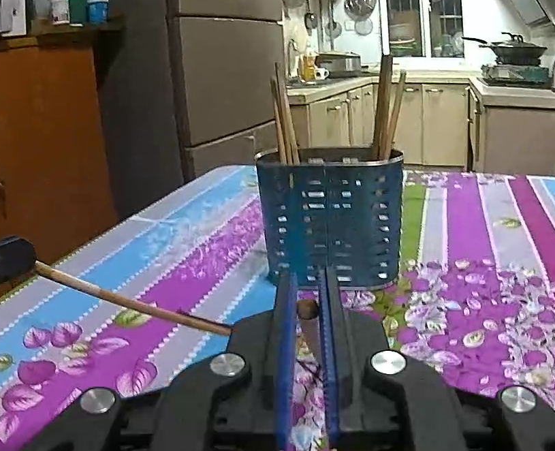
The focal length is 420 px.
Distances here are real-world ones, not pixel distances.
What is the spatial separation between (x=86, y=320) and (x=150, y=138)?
811 millimetres

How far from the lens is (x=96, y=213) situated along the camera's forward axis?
112.0cm

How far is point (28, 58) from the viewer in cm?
83.5

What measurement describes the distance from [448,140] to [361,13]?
1376 mm

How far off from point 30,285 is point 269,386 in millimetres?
541

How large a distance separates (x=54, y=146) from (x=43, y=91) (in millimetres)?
144

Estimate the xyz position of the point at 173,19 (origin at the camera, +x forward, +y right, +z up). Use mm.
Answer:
(965, -277, 524)

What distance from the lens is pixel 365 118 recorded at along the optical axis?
2.921m

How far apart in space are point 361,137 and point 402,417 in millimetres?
2883

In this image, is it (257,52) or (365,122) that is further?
(365,122)

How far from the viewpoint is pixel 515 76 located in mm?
1900

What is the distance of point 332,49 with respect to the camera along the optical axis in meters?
3.521

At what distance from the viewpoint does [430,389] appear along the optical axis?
7.1 centimetres

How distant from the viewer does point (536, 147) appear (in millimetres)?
1522

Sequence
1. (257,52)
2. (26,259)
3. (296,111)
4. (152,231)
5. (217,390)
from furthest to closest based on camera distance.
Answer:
1. (296,111)
2. (257,52)
3. (152,231)
4. (26,259)
5. (217,390)

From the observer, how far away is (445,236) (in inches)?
21.06

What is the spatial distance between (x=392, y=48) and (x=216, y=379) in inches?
153.54

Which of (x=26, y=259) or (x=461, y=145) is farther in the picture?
(x=461, y=145)

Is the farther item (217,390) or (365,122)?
(365,122)

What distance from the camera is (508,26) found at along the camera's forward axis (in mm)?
2807

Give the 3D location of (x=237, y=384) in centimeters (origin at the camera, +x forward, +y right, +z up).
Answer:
(7.9, -0.8, -3.2)

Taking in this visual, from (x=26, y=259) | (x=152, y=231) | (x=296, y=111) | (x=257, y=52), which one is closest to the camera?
(x=26, y=259)

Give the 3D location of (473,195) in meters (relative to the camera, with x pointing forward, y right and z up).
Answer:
(0.661, 0.335, 0.047)
